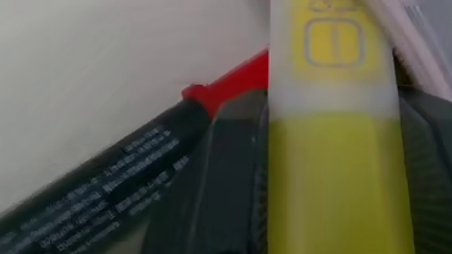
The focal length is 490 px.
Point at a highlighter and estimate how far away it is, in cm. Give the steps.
Location: (332, 176)
Endpoints: (270, 114), (398, 114)
Apparent size = 398 - 270 = 128 px
Real size ≈ 2.3 cm
Depth = focal length × real size / apparent size = 490 × 2.3 / 128 = 8.8 cm
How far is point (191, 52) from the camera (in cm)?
13.1
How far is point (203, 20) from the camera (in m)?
0.136
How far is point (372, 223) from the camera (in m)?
0.078
